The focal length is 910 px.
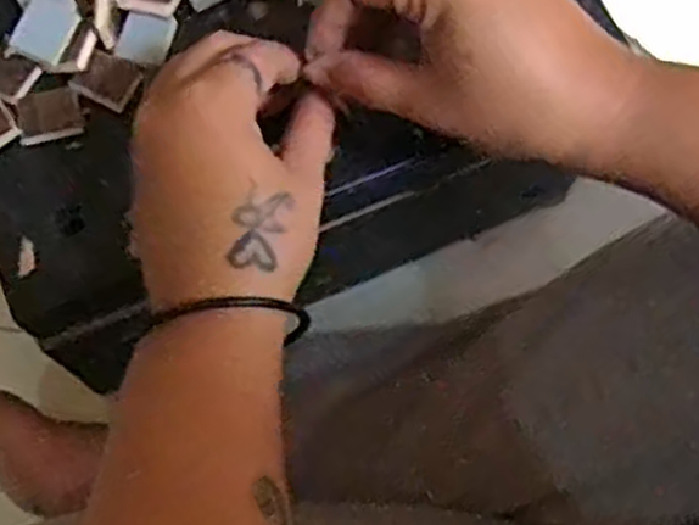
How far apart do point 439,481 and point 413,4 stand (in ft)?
0.669

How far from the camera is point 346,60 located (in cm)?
32.3

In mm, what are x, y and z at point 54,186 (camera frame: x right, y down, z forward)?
(-120, -31, 365)

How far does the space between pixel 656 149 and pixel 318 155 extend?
117mm

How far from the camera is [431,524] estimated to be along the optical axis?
1.251ft

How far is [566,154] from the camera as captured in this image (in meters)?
0.298

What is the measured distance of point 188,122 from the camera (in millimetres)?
298

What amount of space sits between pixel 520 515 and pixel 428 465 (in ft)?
0.142

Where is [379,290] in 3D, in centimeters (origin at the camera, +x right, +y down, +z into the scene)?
(1.6, 1.5, 48.5)

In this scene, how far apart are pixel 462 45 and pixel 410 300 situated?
216mm

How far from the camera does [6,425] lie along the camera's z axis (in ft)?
1.292

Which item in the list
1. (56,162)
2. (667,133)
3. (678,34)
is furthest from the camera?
(678,34)

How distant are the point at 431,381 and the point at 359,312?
0.260ft

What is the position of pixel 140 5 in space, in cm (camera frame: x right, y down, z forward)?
(-8.9, -10.9, 38.1)

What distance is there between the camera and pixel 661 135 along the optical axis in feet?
0.945

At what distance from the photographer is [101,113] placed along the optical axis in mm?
372

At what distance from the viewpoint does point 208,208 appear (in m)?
0.297

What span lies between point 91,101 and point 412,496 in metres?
0.215

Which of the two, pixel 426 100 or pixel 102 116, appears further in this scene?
pixel 102 116

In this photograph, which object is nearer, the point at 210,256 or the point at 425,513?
the point at 210,256

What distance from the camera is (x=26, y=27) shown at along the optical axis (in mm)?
372

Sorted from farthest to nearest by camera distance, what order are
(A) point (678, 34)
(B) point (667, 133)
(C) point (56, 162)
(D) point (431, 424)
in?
(A) point (678, 34) → (D) point (431, 424) → (C) point (56, 162) → (B) point (667, 133)
